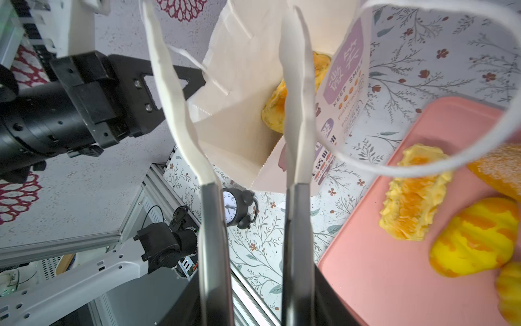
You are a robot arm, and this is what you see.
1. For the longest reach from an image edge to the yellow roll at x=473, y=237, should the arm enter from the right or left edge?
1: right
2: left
2
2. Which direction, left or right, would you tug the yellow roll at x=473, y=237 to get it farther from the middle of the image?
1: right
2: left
1
